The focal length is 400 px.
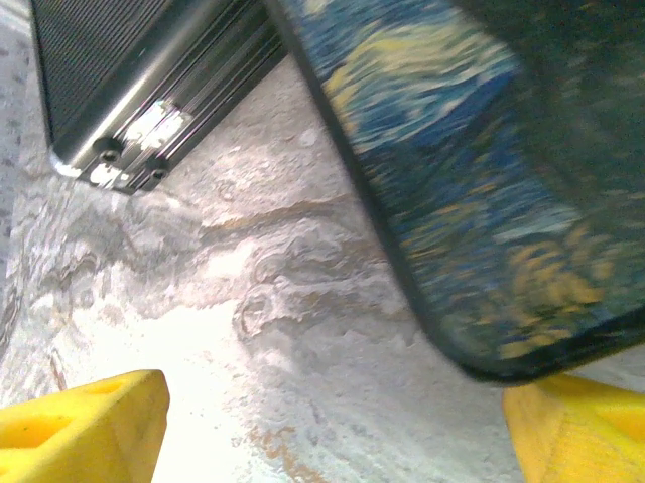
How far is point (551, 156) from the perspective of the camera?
0.07 metres

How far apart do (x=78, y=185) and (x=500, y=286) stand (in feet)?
1.21

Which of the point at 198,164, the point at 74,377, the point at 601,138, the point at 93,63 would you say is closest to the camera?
the point at 601,138

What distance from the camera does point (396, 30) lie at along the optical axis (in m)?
0.09

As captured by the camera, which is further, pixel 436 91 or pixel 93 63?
pixel 93 63

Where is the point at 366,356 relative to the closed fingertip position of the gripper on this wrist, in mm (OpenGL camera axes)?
(15, -14, -78)

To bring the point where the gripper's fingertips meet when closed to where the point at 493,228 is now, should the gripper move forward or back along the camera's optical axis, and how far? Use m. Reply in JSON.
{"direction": "back", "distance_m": 0.022}

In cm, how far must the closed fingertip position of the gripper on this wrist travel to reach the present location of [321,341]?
9.1

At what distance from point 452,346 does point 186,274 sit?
20.2 centimetres

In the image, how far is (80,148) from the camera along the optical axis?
214mm

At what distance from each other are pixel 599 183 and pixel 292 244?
0.499ft

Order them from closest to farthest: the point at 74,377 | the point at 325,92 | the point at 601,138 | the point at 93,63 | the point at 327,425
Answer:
1. the point at 601,138
2. the point at 325,92
3. the point at 327,425
4. the point at 93,63
5. the point at 74,377

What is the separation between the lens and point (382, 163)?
0.09 metres

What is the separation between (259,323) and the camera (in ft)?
0.67

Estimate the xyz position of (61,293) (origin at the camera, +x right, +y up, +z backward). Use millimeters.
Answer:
(-216, -42, -318)

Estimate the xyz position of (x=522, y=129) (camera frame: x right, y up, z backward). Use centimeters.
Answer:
(3.6, 2.1, -7.2)

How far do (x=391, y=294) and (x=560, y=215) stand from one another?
0.11 metres

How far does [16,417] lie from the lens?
0.228 feet

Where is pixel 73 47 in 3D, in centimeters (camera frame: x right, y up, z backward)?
(-15.1, 11.5, -23.2)

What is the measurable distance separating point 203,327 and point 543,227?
19.9 centimetres

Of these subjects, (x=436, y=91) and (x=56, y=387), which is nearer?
(x=436, y=91)

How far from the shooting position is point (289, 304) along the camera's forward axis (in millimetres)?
197

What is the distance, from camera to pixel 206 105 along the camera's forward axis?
22.2 centimetres

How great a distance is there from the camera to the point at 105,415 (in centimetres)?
7.0

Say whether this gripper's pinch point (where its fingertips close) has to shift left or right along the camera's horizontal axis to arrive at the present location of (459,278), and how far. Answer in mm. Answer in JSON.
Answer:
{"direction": "right", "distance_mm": 23}

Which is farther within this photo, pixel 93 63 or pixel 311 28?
pixel 93 63

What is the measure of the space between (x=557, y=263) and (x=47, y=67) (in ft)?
1.00
